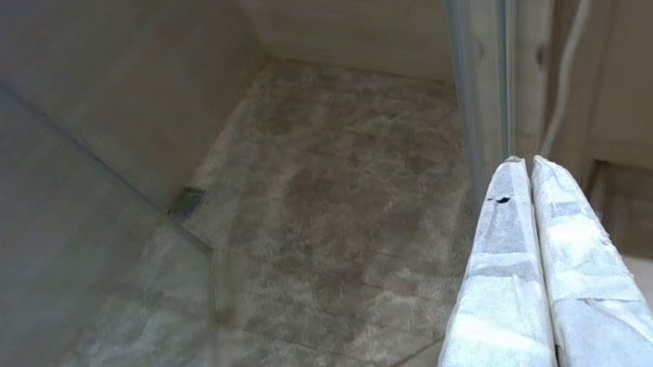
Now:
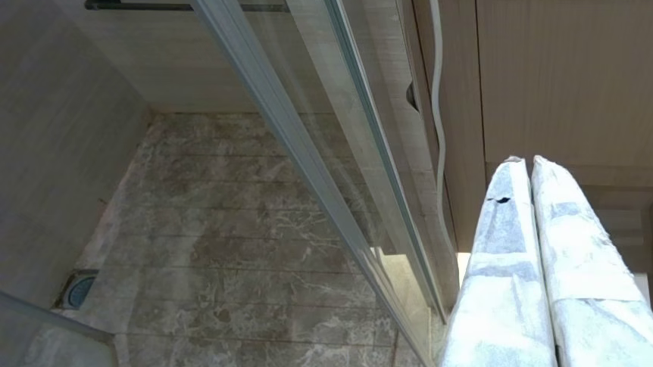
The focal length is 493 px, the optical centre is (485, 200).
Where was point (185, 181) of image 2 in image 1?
[288, 123]
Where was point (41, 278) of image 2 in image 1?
[159, 188]
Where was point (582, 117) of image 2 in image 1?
out of view
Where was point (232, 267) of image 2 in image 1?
[320, 207]
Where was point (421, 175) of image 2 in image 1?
[528, 136]
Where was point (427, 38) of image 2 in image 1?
[568, 0]
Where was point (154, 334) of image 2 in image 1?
[245, 254]
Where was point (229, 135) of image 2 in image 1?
[332, 86]
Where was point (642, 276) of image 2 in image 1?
out of view
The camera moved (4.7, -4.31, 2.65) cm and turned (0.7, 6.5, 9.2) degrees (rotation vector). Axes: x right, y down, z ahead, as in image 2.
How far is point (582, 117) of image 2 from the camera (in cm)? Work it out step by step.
Match in image 1: out of view, so can't triangulate
Estimated depth: about 56.0 cm
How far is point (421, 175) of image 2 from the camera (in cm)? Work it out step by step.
Match in image 1: (528, 136)
Lens distortion: small
Corrected for the turn = (528, 136) rotated by (-0.7, -6.5, -9.2) degrees = (462, 141)
Shift in x = 462 - 421 = 41 px
Pixels from centre = 462 - 485 = -23 px
Depth = (focal length * move right - pixels from centre * move ahead) / shift = (493 * 4.7 - (-23) * 2.65) / 41 = (2317.1 - (-60.95)) / 41 = 2378.05 / 41 = 58.0 cm
